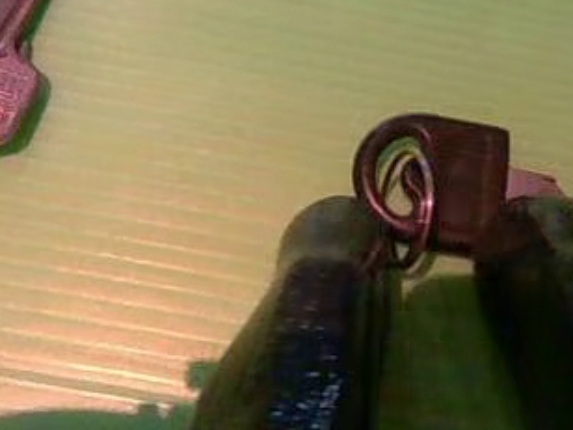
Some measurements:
Point <557, 265> and point <231, 82>: how much farther off is the second one? Give it in millimetres. Leave out the unit.
41
Give me the direct distance from point <441, 168> to point <406, 252>. Give it in millimetres. Leave out the unit.
14
the depth at point <112, 295>? Give it in millimetres. Leave out the unit.
107
How much distance lies between point <231, 82> and point <557, 265>, point to point? Give it in millimetres. Leave out the unit.
61
What's the camera's distance to point <406, 252>? Give it in millimetres. Leave out the unit.
115
